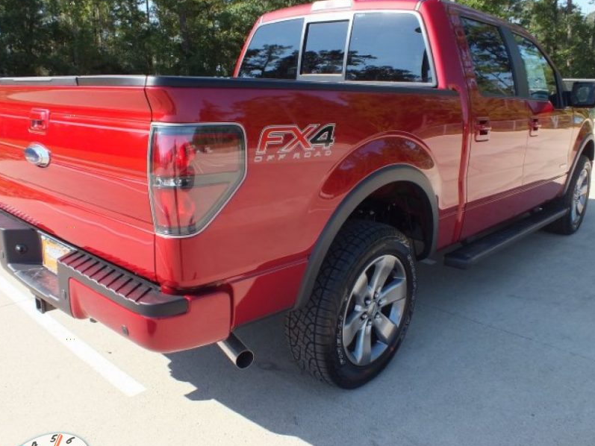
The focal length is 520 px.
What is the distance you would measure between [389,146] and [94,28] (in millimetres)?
25856

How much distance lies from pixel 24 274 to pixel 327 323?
153 centimetres

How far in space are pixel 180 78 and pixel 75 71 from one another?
25.1 m

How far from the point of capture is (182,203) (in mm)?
1847

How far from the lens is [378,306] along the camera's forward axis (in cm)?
284

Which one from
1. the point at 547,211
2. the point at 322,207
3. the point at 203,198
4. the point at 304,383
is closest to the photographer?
the point at 203,198

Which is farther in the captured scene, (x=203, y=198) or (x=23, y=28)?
(x=23, y=28)

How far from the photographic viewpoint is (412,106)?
111 inches

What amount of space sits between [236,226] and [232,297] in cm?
30

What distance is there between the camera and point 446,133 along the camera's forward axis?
3.14 metres

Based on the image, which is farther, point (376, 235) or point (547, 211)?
point (547, 211)

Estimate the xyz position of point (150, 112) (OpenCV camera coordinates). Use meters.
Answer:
(-0.52, -0.39, 1.85)

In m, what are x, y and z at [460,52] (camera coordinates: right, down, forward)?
(1.03, -1.08, 3.39)

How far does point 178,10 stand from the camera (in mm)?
26149

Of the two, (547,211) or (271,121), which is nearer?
(271,121)

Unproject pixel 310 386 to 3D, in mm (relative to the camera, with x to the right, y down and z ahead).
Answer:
(72, 883, 2815)

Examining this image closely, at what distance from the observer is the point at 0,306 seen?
363cm

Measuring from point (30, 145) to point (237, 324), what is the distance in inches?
54.6

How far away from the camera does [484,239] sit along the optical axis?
12.9 ft

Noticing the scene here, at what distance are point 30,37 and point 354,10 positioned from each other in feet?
77.7

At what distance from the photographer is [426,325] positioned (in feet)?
11.6

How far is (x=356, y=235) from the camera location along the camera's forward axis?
262cm

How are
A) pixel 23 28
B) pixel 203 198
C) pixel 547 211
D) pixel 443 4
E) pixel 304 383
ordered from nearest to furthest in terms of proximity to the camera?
pixel 203 198
pixel 304 383
pixel 443 4
pixel 547 211
pixel 23 28
